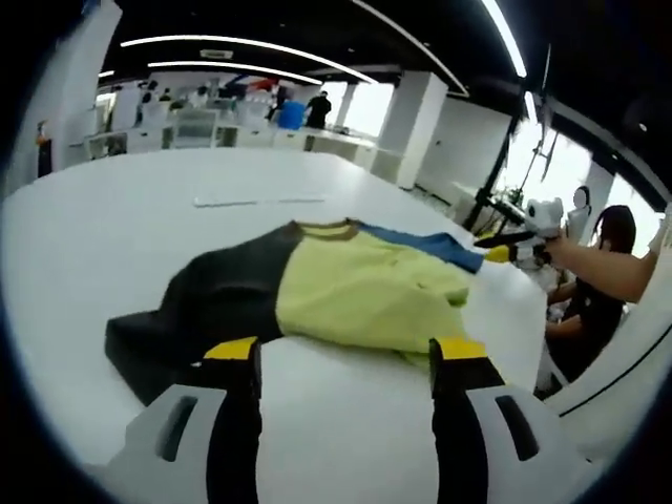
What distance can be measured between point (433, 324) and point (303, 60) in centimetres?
683.0

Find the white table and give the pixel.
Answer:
(116, 226)

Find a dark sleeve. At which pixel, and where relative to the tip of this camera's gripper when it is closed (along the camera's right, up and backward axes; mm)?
[200, 310], offset (-131, -8, -45)

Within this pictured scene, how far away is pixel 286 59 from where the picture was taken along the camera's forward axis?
4.397 meters

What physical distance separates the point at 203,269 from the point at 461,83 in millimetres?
5134

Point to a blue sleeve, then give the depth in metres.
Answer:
[425,244], 0.465 metres

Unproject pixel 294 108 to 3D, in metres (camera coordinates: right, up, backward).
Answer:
(-0.594, 1.639, -2.231)

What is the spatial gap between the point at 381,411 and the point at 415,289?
0.416 ft

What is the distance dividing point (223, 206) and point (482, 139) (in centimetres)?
493.9

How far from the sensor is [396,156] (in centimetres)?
389.5

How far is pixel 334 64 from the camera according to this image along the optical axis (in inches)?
167.48

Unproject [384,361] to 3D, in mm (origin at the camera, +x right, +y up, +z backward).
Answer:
(41, -116, -203)

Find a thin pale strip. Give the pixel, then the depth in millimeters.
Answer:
[257, 200], 432 millimeters

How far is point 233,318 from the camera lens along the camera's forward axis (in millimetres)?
189

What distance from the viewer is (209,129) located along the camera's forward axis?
1.589m

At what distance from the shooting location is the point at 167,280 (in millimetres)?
197

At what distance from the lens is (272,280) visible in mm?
250

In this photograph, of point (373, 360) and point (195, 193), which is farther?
point (195, 193)

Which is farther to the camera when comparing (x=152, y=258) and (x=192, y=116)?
(x=192, y=116)

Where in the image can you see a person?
(609, 273)

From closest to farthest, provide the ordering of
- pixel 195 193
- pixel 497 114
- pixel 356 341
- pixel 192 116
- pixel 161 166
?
1. pixel 356 341
2. pixel 195 193
3. pixel 161 166
4. pixel 192 116
5. pixel 497 114

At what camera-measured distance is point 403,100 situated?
140.73 inches
